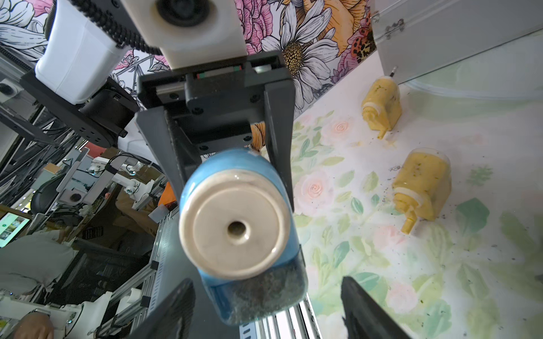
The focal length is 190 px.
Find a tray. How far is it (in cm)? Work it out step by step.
Pixel: (265, 290)
Edge pixels: (212, 301), (307, 278)
Span in the image = √((307 - 212)² + (301 - 278)²) = 98 px
Physical span ≈ 5.5 cm
Distance = focal length × physical span / span in the image = 190 × 5.5 / 98 = 10.7 cm
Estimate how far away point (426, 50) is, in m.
0.40
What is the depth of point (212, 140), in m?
0.16
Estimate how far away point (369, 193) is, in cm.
35.9
